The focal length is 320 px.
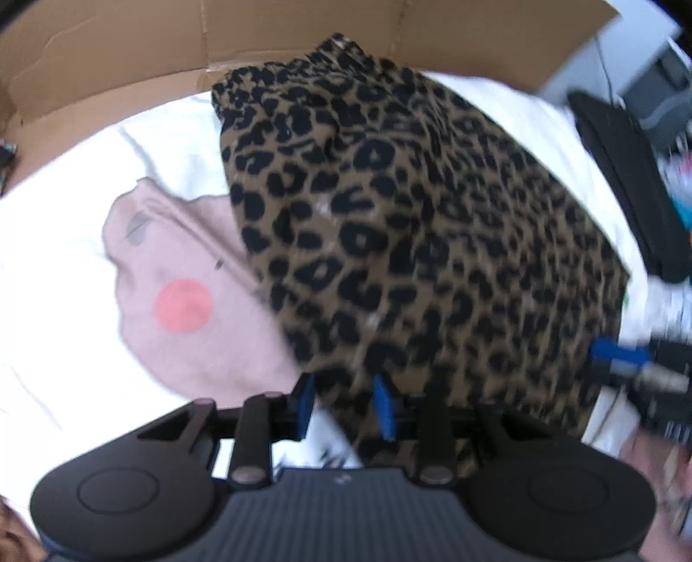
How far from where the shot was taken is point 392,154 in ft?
0.661

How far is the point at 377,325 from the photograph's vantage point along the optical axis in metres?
0.189

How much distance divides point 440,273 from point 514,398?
10.0cm

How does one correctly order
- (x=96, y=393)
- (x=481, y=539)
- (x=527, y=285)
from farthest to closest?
(x=527, y=285) > (x=96, y=393) > (x=481, y=539)

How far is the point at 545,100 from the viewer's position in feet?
1.009

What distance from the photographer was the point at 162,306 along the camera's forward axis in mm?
183

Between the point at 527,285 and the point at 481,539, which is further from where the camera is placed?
the point at 527,285

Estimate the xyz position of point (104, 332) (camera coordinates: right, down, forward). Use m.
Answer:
(-0.170, 0.026, 0.171)

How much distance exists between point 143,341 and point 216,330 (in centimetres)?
5.4

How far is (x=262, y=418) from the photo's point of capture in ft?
0.257

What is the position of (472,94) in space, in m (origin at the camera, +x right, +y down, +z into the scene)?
(0.128, -0.208, 0.265)

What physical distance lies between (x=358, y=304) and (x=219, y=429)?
12.1 cm

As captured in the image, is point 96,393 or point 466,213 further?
point 466,213

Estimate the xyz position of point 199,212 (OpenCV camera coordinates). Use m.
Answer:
(-0.107, -0.059, 0.204)

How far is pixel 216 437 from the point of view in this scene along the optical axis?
8.0cm

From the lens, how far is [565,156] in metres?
0.264

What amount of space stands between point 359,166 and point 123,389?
0.217 m

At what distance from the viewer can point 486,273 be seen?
0.211 m

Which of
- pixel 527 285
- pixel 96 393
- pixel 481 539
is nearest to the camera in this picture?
pixel 481 539

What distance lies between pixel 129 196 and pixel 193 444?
0.214 m

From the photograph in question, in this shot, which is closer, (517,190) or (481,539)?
(481,539)

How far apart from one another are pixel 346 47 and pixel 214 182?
177 millimetres

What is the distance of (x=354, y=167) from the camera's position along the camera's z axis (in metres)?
0.201
